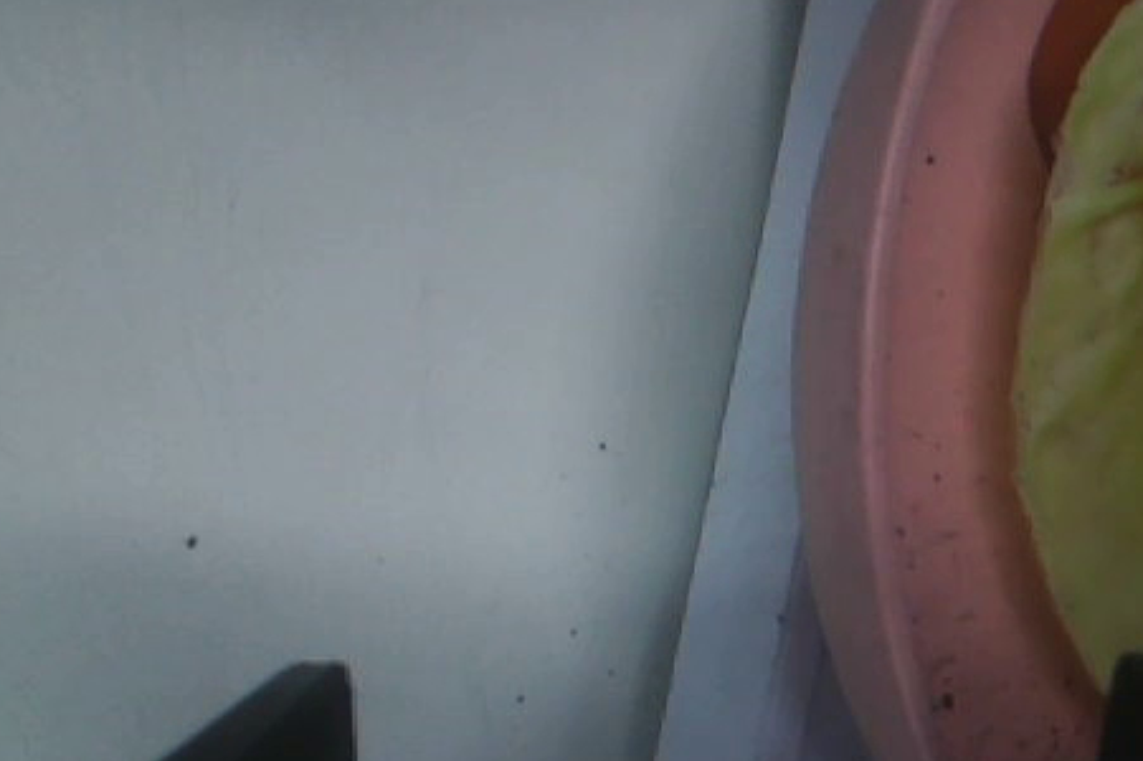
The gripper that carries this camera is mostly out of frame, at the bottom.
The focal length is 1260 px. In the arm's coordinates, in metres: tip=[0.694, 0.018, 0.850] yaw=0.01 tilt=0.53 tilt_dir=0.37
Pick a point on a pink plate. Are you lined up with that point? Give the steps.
Pink plate: pixel (974, 701)
Going straight down, the gripper lands at: (424, 516)
Offset right in the image ≈ 0.061 m
Offset up in the image ≈ -0.021 m
Image right, in the arm's axes = (cos(yaw), sin(yaw)) = (cos(0.01), sin(0.01)) = (1.000, 0.010)
Image up, in the arm's axes = (-sin(yaw), cos(yaw)) = (-0.010, 1.000)
Move = offset right × image right + offset up × image up = 0.061 × (1.000, 0.010) + (-0.021) × (-0.010, 1.000) = (0.061, -0.020) m
Goal = tip + move = (0.694, 0.018) + (0.061, -0.020) = (0.755, -0.002) m
Distance to move = √(0.061² + (-0.020)²) = 0.064 m
Lined up (within 0.02 m)? 0.064 ≥ 0.02, so no
